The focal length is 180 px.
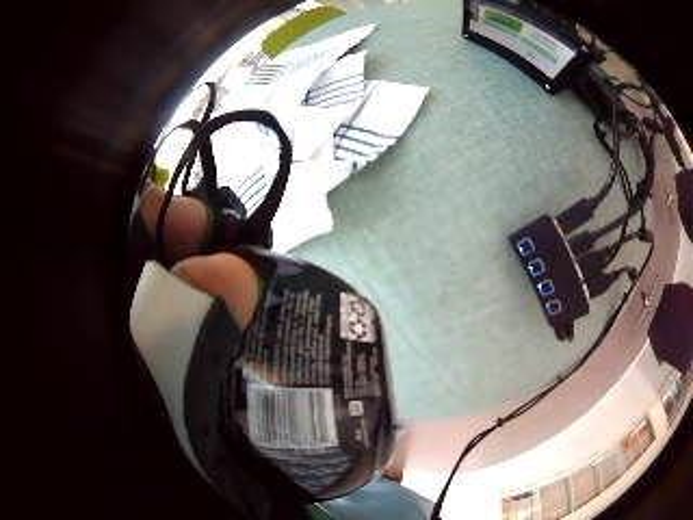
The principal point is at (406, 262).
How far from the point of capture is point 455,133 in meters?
0.125

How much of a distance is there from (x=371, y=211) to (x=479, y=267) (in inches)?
4.35

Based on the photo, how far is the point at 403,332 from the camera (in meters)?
0.177

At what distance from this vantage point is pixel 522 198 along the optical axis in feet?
0.413

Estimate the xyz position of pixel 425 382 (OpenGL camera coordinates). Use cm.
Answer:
(2.4, -15.1, -19.0)

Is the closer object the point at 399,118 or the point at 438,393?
the point at 399,118

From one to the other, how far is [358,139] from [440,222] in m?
0.109

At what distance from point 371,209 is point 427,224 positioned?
0.054 m

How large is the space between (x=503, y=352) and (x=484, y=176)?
18.0 centimetres

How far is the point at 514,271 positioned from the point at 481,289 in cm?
3.5

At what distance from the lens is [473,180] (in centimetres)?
13.3

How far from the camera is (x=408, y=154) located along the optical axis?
0.139 m

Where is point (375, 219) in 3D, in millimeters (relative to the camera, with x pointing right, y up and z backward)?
(-28, 39, -159)

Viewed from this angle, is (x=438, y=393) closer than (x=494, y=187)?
No

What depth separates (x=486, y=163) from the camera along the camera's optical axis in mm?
126

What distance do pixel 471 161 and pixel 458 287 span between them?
0.369 ft

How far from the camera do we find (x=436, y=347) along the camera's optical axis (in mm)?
174

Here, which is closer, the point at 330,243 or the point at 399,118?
the point at 399,118

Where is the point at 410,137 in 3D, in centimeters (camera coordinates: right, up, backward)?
(0.4, 11.2, -13.5)

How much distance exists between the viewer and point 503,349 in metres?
0.161

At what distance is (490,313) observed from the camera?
15.6 cm
